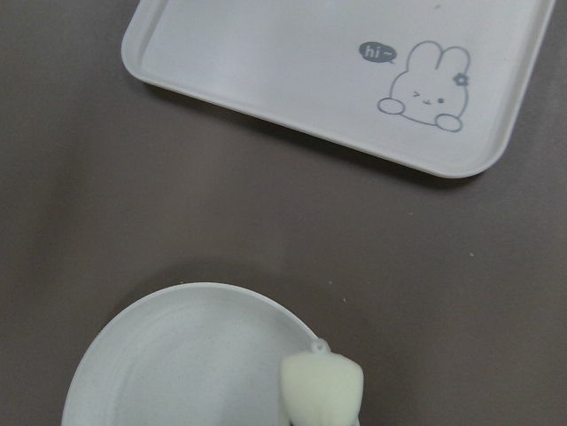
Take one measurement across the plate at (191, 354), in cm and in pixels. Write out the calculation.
Real size ≈ 13.5 cm
Opposite edges: (85, 354), (289, 354)
Size in pixels = 289 − 85 = 204 px
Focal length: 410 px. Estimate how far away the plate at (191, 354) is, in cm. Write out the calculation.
Distance from the camera = focal length × real size ÷ size in pixels = 410 × 13.5 ÷ 204 = 27.1 cm
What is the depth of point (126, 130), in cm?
33.1
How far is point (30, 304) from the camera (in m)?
0.32
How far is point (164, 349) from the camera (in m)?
0.28
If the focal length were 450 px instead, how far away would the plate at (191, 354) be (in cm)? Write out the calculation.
Distance from the camera = focal length × real size ÷ size in pixels = 450 × 13.5 ÷ 204 = 29.8 cm
